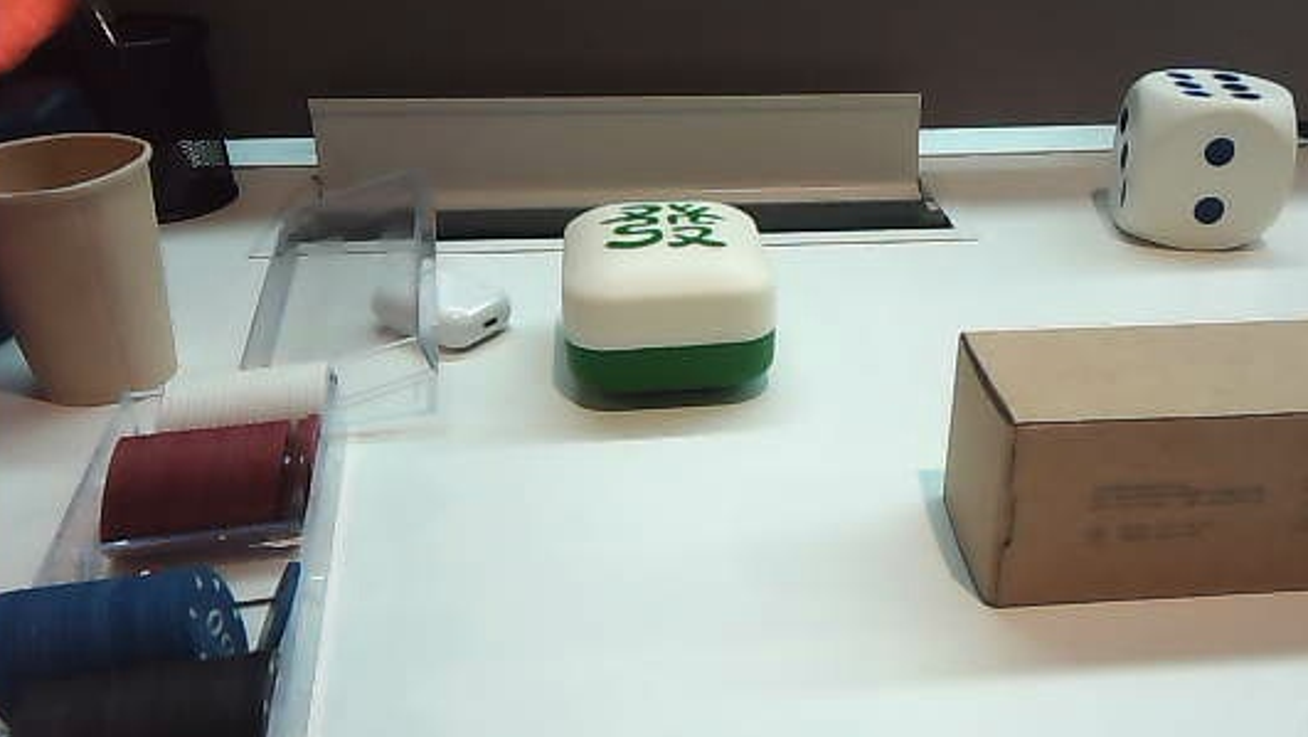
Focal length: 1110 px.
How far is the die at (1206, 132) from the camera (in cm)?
62.7
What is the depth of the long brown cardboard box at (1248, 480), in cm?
36.7
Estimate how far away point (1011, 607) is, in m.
0.353
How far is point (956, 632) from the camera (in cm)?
34.3
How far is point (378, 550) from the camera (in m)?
0.374
